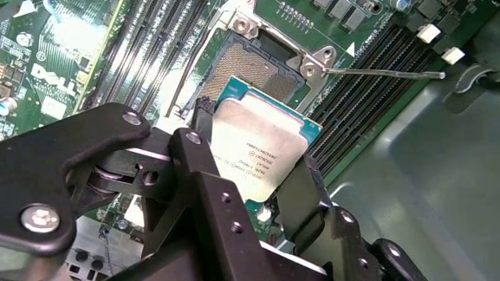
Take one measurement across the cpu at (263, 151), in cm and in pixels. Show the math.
Actual size: about 4.1 cm
Endpoints: (212, 121), (292, 168)
Size in pixels = sqrt((292 - 212)^2 + (168 - 121)^2) = 93 px
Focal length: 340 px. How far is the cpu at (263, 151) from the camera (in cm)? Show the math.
Distance from the camera = focal length * actual size / size in pixels = 340 * 4.1 / 93 = 15.0 cm
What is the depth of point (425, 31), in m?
0.170
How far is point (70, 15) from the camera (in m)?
0.182
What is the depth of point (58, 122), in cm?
8.9
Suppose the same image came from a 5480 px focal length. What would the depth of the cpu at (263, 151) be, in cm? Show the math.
Distance from the camera = focal length * actual size / size in pixels = 5480 * 4.1 / 93 = 241.6 cm
